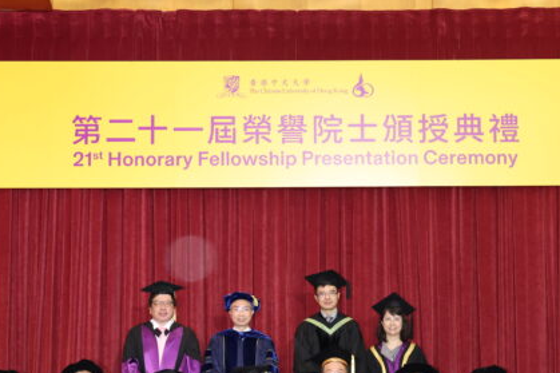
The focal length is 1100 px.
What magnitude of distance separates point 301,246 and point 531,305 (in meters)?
1.54

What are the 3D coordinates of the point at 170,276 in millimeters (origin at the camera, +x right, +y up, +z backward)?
(-715, -586, -7156)

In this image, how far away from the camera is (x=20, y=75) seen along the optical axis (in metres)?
7.20

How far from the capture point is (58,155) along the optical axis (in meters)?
7.14

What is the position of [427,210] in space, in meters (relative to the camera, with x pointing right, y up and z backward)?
(0.96, -0.16, -7.17)

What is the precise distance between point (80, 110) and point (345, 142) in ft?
5.68

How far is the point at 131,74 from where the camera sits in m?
7.22

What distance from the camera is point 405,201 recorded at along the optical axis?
7.20m

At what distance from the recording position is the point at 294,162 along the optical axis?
7.14 m

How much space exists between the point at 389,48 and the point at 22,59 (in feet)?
8.04

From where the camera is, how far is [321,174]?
23.4 feet

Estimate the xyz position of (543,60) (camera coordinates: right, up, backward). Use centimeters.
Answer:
(173, 83, -721)

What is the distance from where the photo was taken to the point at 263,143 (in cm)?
716

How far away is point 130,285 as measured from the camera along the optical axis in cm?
714

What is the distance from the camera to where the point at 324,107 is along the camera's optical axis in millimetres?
7180

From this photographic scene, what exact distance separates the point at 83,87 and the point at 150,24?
63 centimetres

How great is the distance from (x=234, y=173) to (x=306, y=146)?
0.50 metres

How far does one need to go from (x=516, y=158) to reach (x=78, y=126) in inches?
112
